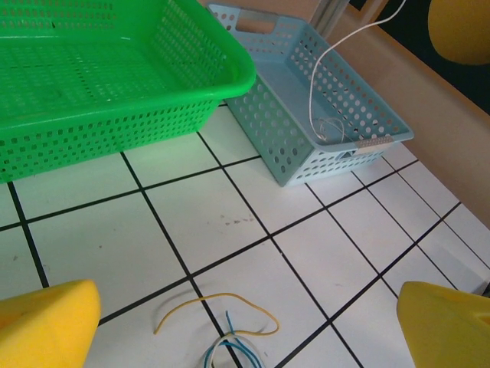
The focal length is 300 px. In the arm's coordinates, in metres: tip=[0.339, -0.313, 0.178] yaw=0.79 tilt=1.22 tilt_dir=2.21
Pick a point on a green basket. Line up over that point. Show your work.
Green basket: at (108, 77)
Going straight down, the gripper lands: below the image
Gap right in the image ≈ -0.122 m
Gap up in the image ≈ 0.313 m
Image right, in the arm's axes = (cos(yaw), sin(yaw)) = (cos(0.79), sin(0.79)) = (0.704, 0.710)
Image up, in the arm's axes = (-sin(yaw), cos(yaw)) = (-0.710, 0.704)
Move = gap right * image right + gap up * image up = -0.122 * (0.704, 0.710) + 0.313 * (-0.710, 0.704) = (-0.308, 0.134) m
New position = tip + move = (0.339, -0.313) + (-0.308, 0.134) = (0.031, -0.179) m
Distance to move = sqrt((-0.308)^2 + 0.134^2) = 0.336 m
Already lined up (within 0.02 m)? 0.336 >= 0.02, so no
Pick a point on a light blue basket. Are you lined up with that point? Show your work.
Light blue basket: at (271, 113)
Going straight down, the gripper lands: below the image
Gap right in the image ≈ 0.072 m
Gap up in the image ≈ 0.264 m
Image right, in the arm's axes = (cos(yaw), sin(yaw)) = (cos(0.79), sin(0.79)) = (0.704, 0.710)
Image up, in the arm's axes = (-sin(yaw), cos(yaw)) = (-0.710, 0.704)
Move = gap right * image right + gap up * image up = 0.072 * (0.704, 0.710) + 0.264 * (-0.710, 0.704) = (-0.137, 0.237) m
New position = tip + move = (0.339, -0.313) + (-0.137, 0.237) = (0.202, -0.076) m
Distance to move = sqrt((-0.137)^2 + 0.237^2) = 0.274 m
Lined up (within 0.02 m)? 0.274 >= 0.02, so no
